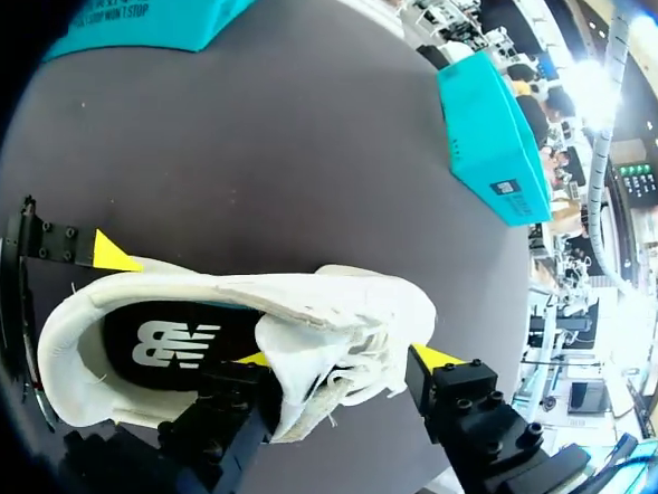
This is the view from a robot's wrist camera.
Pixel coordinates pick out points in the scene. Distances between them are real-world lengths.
How far apart, point to point, are the spot at pixel (513, 220) and the spot at pixel (350, 133)?
Answer: Approximately 52.0 cm.
Which is nearest the camera out of the spot at pixel (385, 400) and the spot at pixel (387, 112)?
Answer: Pretty sure it's the spot at pixel (385, 400).
Find the difference in distance from the camera, the spot at pixel (513, 220) versus the spot at pixel (350, 133).
Answer: My estimate is 23.5 cm.
Say the depth of the spot at pixel (410, 105).
Answer: Estimated at 31.8 cm.
